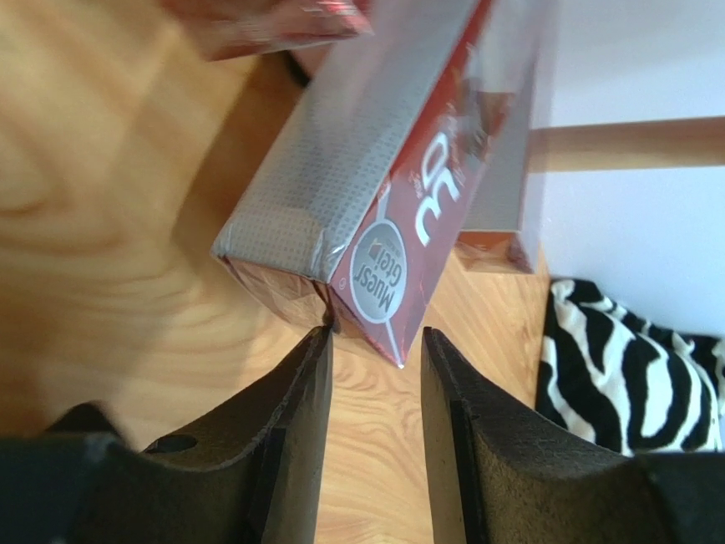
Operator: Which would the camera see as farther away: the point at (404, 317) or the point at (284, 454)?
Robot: The point at (404, 317)
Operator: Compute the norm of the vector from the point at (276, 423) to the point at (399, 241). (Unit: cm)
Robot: 7.6 cm
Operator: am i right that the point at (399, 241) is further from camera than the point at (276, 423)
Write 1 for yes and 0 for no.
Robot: 1
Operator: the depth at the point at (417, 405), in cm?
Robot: 33.2 cm
